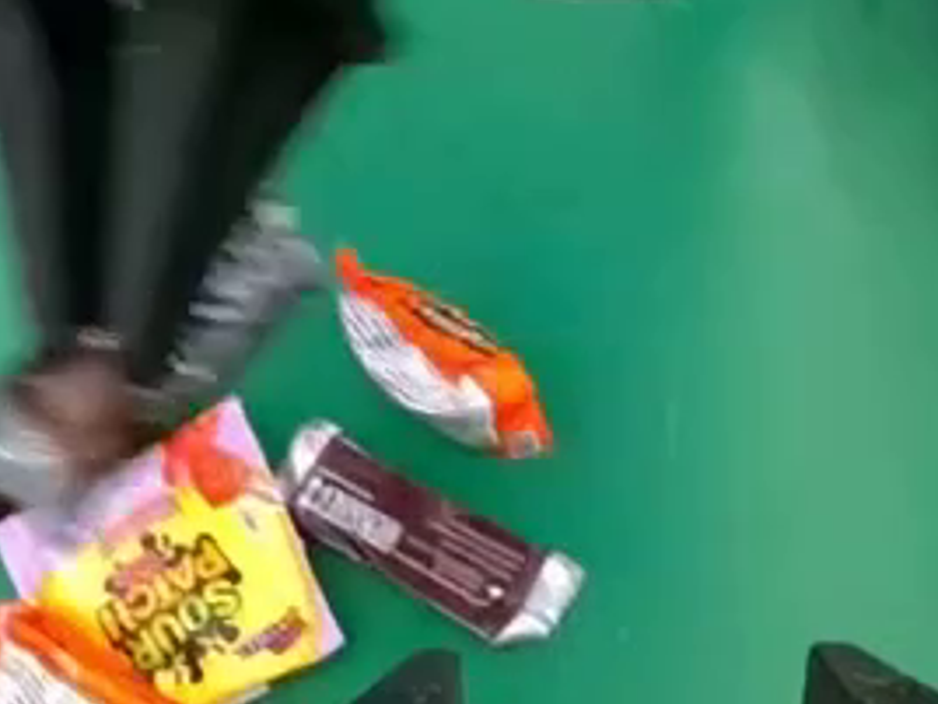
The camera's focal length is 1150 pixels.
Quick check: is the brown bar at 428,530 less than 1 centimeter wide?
No
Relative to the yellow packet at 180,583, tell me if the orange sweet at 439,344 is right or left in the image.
Right
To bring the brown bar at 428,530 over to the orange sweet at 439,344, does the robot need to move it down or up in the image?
Up
